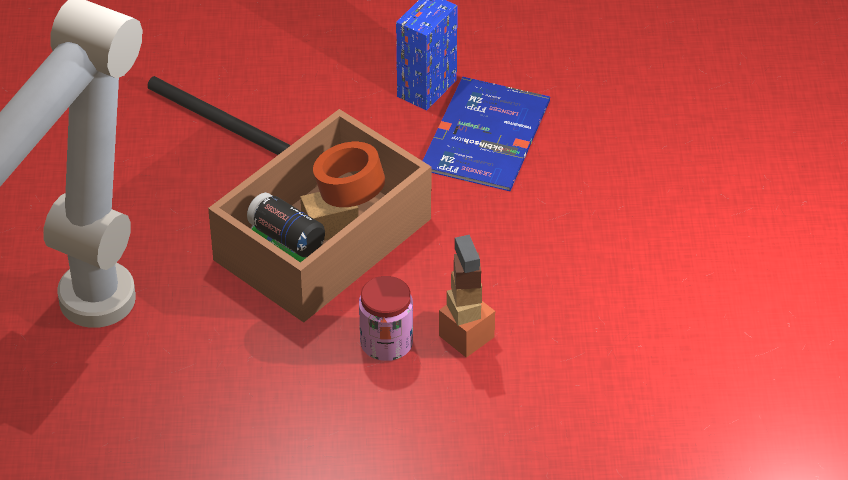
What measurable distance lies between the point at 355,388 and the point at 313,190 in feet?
1.398

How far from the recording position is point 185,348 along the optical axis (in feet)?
12.072

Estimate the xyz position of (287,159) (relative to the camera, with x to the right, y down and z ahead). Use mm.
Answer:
(-218, -129, 3804)

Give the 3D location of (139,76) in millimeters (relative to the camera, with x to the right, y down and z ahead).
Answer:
(-490, -282, 4102)

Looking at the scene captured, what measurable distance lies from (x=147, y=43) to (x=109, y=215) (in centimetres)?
64.6

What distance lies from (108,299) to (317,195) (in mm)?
378

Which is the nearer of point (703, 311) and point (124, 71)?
point (124, 71)

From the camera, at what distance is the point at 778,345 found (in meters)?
3.682

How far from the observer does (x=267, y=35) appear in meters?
4.174

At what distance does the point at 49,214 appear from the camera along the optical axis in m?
3.603

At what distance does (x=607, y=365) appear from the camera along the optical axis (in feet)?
11.990

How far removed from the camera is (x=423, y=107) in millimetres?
4041

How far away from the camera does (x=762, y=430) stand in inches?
140.43

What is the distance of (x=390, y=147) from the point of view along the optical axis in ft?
12.503

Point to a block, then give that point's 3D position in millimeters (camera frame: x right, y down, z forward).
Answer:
(467, 332), at (66, 141, 3624)

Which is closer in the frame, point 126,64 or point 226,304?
point 126,64

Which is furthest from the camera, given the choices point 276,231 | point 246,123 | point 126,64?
point 246,123

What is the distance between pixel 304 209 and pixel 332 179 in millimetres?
82
